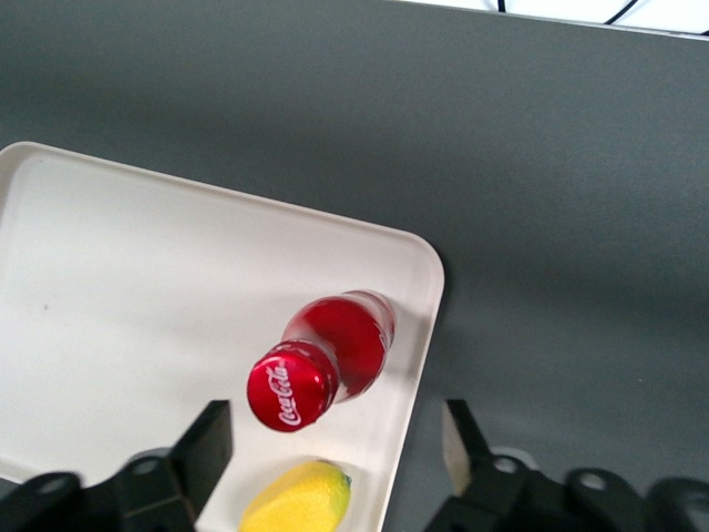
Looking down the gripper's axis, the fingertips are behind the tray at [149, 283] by 185 mm.
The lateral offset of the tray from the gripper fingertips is 158 mm left.
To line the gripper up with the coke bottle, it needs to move 1 mm left.
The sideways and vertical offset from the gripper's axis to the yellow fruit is 26 mm left and 113 mm down.
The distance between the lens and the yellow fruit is 276 mm.
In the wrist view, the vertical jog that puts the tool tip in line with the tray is 17 mm up.
